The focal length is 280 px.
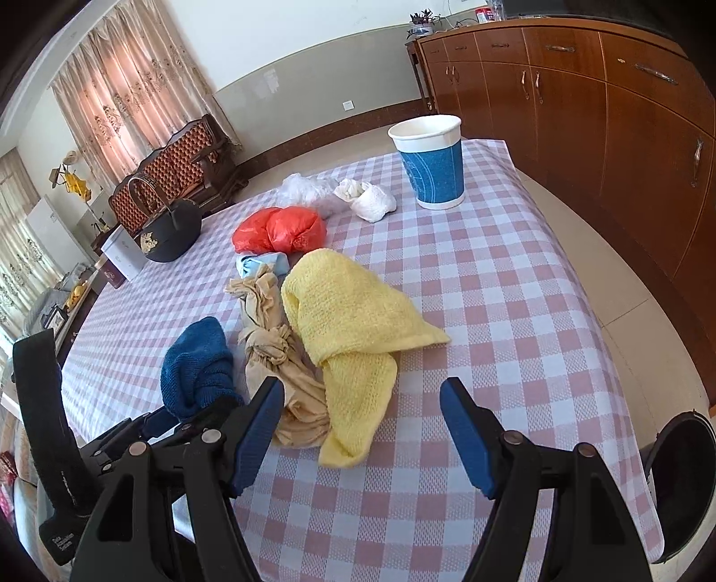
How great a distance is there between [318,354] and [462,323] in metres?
0.092

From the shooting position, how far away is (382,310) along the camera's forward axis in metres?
0.149

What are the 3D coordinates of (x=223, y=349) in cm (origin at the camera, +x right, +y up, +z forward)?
(-10.6, -3.2, 19.2)

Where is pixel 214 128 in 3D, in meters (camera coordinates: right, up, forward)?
(-1.327, 1.622, 1.826)

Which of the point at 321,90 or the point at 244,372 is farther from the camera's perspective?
the point at 321,90

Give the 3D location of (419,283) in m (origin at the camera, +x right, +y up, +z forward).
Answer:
(0.044, 0.019, 0.202)

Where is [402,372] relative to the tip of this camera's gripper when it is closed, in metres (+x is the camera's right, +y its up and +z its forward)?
(0.024, -0.002, 0.033)

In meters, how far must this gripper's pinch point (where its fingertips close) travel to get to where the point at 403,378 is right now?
0.039

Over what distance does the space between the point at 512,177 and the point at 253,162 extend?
103.68 inches

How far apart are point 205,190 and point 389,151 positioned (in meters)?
1.378

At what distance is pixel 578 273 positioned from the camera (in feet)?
2.101

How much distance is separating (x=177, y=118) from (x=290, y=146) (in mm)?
1214

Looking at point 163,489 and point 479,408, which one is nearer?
point 163,489

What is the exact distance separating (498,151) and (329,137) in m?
2.336

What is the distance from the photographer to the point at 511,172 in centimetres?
29.7

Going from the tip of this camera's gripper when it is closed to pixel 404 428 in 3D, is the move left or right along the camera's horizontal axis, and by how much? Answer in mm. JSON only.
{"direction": "right", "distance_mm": 23}

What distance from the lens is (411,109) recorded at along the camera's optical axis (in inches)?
79.78

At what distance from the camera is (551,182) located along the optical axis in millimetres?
856

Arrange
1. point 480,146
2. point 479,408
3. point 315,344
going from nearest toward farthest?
point 479,408, point 315,344, point 480,146

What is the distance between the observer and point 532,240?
0.189m

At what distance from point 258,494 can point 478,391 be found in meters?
0.148

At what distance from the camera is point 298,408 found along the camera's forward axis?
14.2 cm

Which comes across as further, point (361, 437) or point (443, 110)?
point (443, 110)

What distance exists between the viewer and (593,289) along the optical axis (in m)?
0.592

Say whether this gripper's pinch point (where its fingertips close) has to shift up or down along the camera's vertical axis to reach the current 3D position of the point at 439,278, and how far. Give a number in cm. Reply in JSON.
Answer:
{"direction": "up", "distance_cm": 5.9}

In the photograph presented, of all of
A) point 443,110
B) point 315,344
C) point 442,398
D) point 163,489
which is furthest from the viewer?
point 443,110

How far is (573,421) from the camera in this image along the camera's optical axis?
10.4 cm
